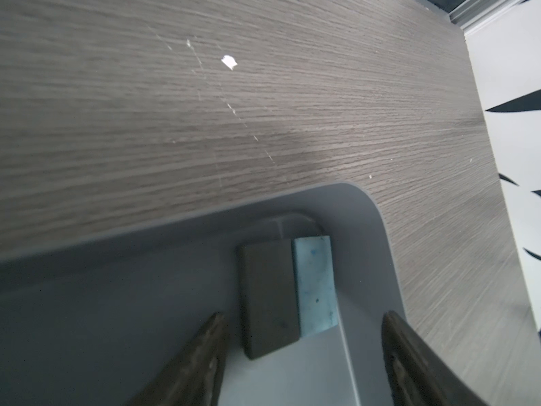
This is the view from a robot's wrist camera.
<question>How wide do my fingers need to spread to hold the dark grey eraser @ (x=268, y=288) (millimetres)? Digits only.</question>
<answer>25</answer>
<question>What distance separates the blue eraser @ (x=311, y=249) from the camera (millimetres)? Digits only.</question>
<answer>115</answer>
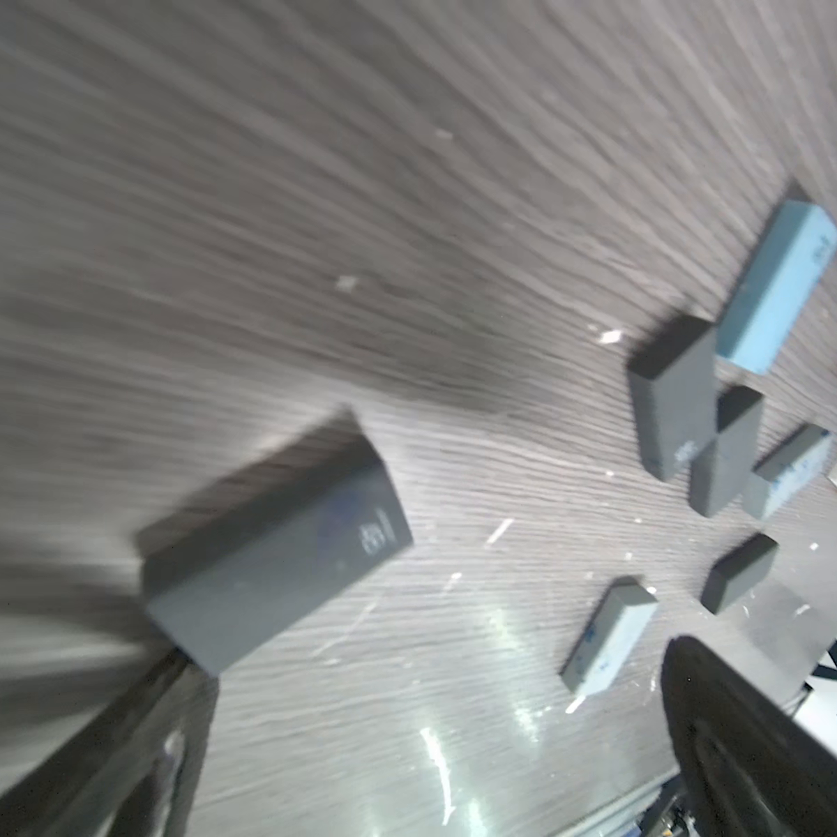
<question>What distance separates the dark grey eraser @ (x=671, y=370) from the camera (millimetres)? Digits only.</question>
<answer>121</answer>
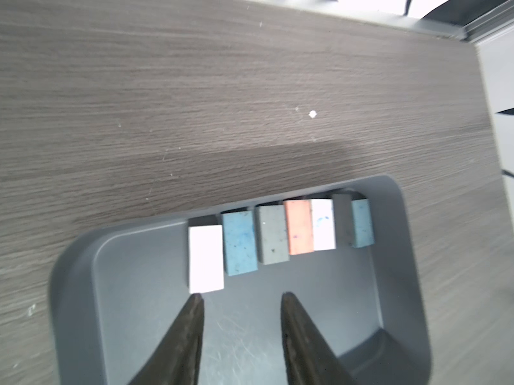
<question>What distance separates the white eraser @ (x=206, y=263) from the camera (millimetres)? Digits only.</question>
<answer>155</answer>
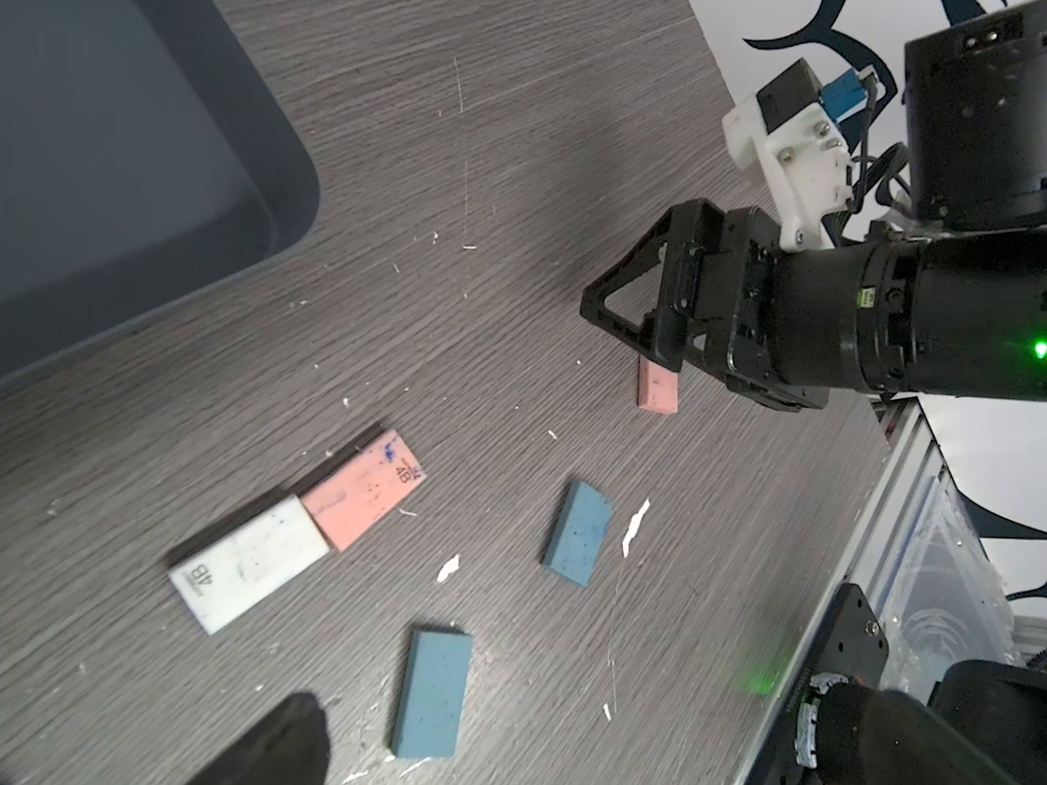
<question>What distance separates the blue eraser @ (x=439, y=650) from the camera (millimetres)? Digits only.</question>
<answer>237</answer>
